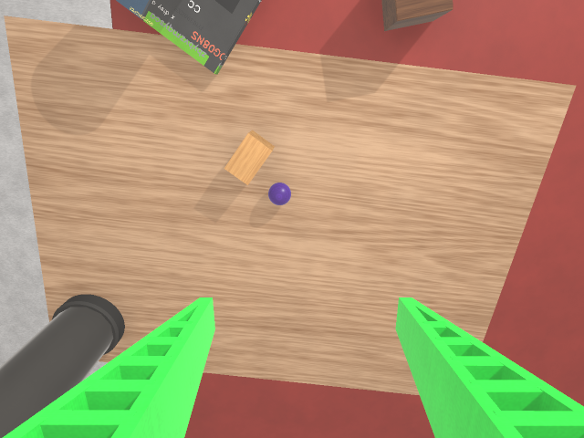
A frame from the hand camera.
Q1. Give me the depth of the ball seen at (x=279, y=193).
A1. 383 millimetres

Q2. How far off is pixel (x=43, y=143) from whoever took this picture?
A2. 397 millimetres

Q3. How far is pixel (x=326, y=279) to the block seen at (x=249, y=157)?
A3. 191 millimetres

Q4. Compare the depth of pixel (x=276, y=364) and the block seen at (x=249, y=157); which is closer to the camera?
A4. the block seen at (x=249, y=157)

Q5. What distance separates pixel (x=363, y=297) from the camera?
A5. 455 millimetres

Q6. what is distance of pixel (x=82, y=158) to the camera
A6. 401 millimetres

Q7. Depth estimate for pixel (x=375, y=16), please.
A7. 347 millimetres

